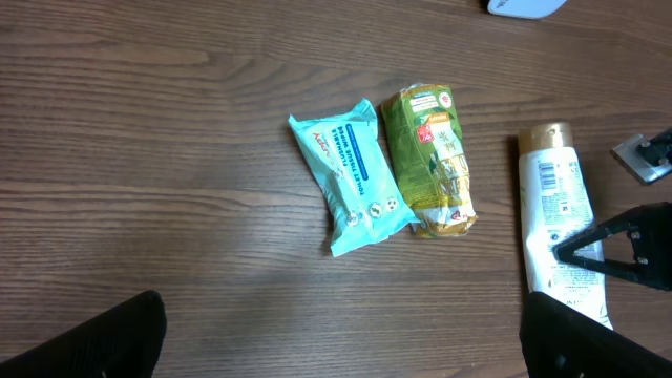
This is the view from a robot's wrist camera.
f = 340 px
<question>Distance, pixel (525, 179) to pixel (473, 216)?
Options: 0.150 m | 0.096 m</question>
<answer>0.096 m</answer>
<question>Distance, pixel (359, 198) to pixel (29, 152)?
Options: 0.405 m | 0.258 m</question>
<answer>0.258 m</answer>
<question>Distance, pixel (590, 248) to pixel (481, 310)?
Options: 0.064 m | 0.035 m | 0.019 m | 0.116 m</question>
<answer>0.116 m</answer>
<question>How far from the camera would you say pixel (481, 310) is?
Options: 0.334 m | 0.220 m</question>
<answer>0.334 m</answer>
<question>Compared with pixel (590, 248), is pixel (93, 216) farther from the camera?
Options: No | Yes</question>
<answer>No</answer>
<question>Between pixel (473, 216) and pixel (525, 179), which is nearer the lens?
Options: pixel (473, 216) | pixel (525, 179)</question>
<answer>pixel (473, 216)</answer>
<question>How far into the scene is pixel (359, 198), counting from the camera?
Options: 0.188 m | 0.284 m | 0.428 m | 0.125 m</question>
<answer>0.284 m</answer>
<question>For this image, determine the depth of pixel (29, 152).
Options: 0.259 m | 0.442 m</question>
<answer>0.259 m</answer>
